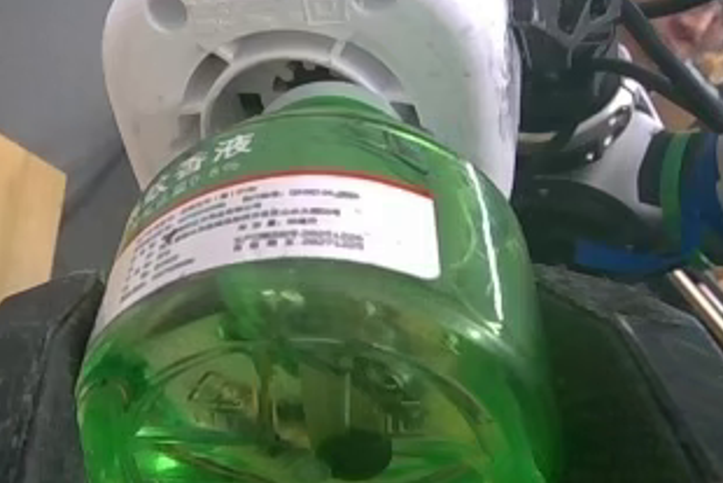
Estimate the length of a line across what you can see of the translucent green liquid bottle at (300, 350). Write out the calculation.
Real size ≈ 3.9 cm
Edge pixels: (80, 385), (534, 313)
Apparent size = √((534 − 80)² + (385 − 313)²) = 460 px
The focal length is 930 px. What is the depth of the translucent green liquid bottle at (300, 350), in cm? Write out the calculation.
Depth = focal length × real size ÷ apparent size = 930 × 3.9 ÷ 460 = 7.9 cm
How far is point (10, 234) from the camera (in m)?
0.54
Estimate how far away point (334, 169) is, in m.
0.08
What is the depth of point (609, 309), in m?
0.08
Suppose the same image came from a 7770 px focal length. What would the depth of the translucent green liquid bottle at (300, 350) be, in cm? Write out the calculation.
Depth = focal length × real size ÷ apparent size = 7770 × 3.9 ÷ 460 = 65.9 cm
